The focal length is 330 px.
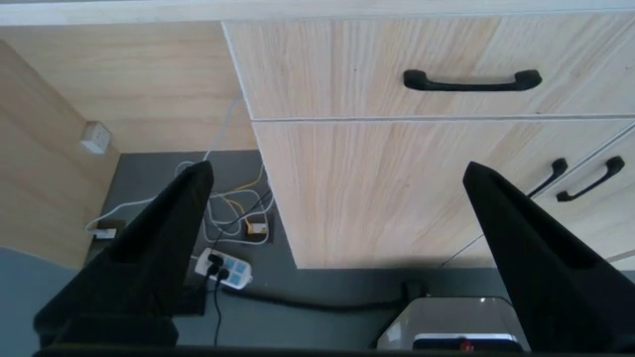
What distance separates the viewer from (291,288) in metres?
0.982

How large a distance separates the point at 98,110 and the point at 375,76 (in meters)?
1.003

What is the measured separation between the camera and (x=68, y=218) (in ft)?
3.149

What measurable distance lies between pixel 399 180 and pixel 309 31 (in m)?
0.295

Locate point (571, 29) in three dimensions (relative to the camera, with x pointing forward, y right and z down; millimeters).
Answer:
(275, 210, -126)

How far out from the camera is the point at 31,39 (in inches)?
31.27

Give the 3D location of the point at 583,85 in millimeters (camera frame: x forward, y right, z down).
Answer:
(333, 267, -96)

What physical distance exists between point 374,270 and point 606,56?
2.640 ft

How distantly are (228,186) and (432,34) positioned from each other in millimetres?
944

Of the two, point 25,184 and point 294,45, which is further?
point 25,184

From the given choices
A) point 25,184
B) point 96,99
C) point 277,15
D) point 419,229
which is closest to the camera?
point 277,15

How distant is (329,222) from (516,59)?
0.426 meters

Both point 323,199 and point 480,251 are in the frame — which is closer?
point 323,199

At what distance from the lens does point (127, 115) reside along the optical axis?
1.019 m

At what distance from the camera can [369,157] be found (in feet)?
1.456

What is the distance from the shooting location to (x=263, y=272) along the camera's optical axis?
1003mm

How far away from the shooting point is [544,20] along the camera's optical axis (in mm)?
266

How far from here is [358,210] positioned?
601mm

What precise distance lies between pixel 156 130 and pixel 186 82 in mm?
262

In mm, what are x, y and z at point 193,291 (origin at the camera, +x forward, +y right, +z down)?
(953, -362, 319)

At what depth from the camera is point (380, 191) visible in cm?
53.7

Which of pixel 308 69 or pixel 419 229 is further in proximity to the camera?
pixel 419 229

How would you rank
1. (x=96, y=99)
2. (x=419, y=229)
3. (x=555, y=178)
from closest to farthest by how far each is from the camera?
(x=555, y=178) < (x=419, y=229) < (x=96, y=99)
